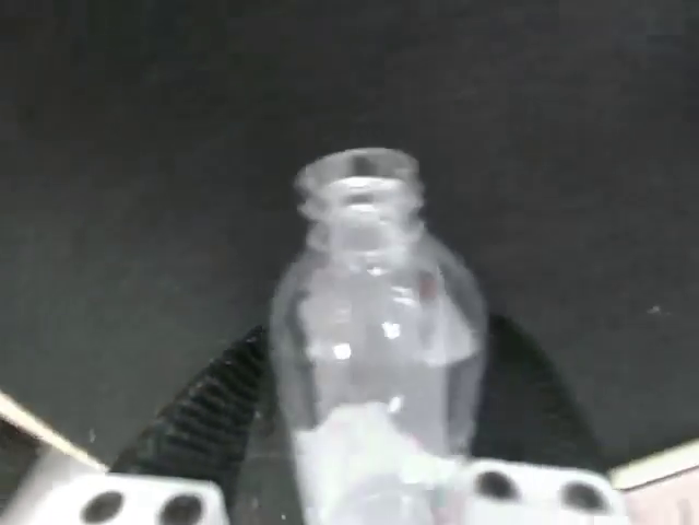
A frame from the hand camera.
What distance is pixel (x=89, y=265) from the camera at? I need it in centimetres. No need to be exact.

about 11 cm

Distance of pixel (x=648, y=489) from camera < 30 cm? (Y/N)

Y

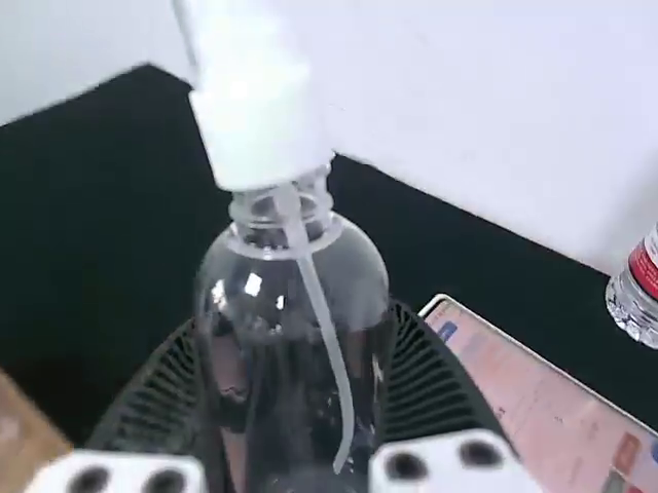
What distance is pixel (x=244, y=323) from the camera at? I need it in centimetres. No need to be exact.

about 10 cm

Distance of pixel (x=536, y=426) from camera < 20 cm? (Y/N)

N

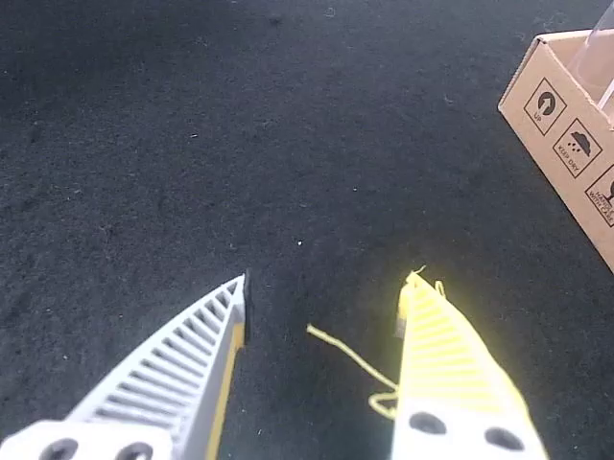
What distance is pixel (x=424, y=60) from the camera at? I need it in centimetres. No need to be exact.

about 33 cm

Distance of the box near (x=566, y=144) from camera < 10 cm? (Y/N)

N

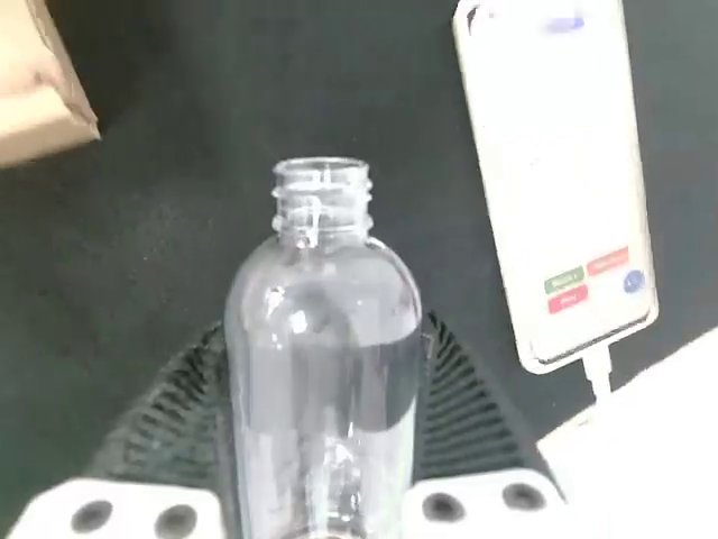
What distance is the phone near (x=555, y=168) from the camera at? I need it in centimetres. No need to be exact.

about 22 cm

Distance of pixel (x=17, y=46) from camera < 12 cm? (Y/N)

N

